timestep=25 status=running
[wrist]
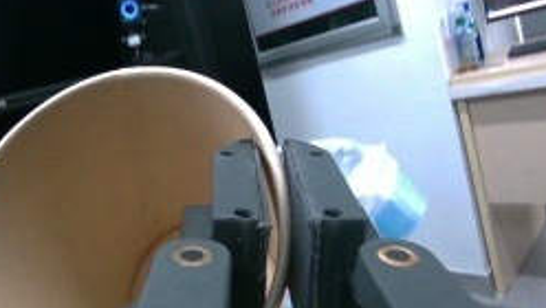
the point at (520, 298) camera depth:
1.61 m
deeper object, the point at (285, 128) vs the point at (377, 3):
the point at (285, 128)
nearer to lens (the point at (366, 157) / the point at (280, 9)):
the point at (366, 157)
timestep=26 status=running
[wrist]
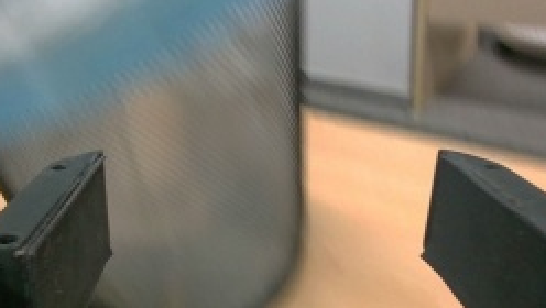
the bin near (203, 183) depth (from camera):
0.25 m
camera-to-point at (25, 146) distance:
0.22 m
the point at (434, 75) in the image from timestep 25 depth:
1.53 m
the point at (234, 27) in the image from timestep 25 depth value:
1.69 m
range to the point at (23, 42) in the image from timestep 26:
0.14 m
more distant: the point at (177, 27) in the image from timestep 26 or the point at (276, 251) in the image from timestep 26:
the point at (276, 251) in the image from timestep 26
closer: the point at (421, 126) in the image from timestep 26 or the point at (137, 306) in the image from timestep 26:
the point at (137, 306) in the image from timestep 26
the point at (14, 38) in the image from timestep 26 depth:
0.14 m
